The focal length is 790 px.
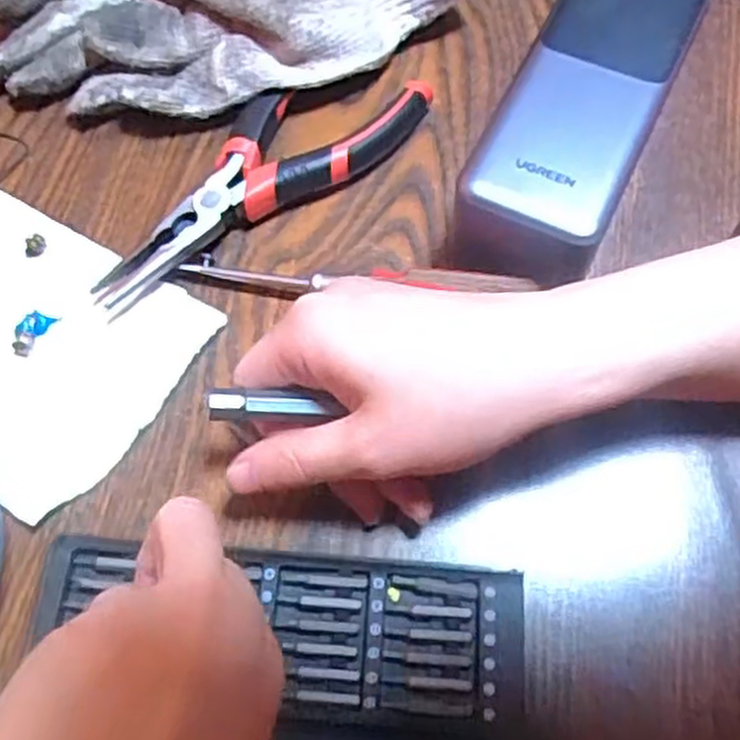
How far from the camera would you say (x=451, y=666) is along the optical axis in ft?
0.81

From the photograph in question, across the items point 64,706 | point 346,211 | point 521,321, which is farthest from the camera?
point 346,211

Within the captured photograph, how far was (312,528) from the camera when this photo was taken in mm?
277

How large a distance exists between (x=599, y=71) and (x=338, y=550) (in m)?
0.20

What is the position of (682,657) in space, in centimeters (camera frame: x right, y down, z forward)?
(9.9, 9.1, 25.9)

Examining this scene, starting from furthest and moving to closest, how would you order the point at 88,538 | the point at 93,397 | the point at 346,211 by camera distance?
the point at 346,211, the point at 93,397, the point at 88,538

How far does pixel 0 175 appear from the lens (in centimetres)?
34.0

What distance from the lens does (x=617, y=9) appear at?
30.3 centimetres

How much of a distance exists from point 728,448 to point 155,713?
0.22m

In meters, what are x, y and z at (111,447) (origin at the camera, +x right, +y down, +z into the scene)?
(-0.095, 0.028, 0.289)

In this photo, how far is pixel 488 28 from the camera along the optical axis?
369mm

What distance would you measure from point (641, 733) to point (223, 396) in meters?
0.17

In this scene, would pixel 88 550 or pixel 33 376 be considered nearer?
pixel 88 550

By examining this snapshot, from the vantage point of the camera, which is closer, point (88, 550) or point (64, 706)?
point (64, 706)

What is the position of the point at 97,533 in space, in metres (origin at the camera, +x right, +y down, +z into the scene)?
(-0.095, 0.057, 0.276)

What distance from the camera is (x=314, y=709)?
0.24 metres

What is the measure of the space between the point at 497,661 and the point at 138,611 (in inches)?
4.46

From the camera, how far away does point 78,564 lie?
262 mm

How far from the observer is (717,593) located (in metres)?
0.27

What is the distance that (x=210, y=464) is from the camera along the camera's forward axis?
0.29 metres

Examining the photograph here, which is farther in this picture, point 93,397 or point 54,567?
point 93,397

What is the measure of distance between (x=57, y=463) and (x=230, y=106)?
165mm

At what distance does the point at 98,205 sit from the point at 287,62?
0.10 metres
